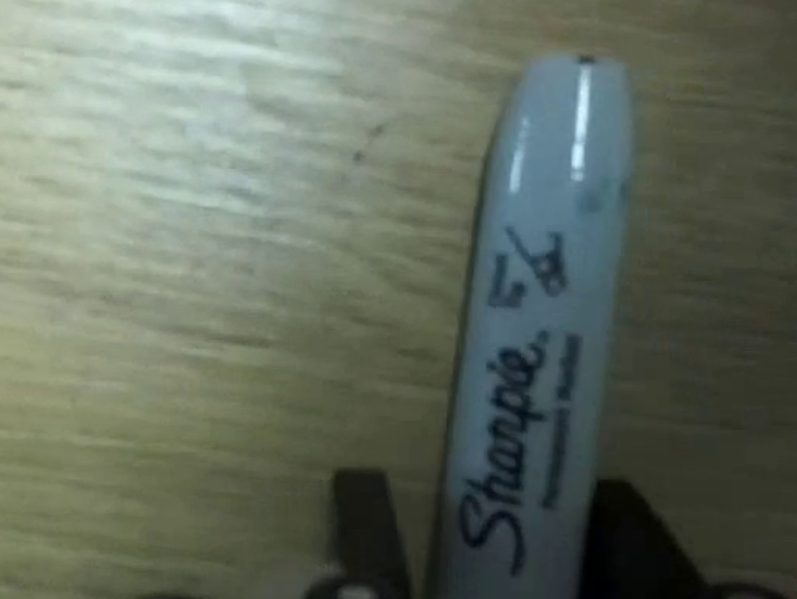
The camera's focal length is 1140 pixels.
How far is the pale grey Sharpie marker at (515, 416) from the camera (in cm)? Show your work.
True size ≈ 2.1 cm
Endpoints: (449, 409), (600, 427)
Apparent size = √((600 − 449)² + (427 − 409)²) = 152 px
Distance = focal length × true size ÷ apparent size = 1140 × 2.1 ÷ 152 = 15.8 cm
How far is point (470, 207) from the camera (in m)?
0.170
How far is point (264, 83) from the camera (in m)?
0.166
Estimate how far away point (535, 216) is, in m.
0.150
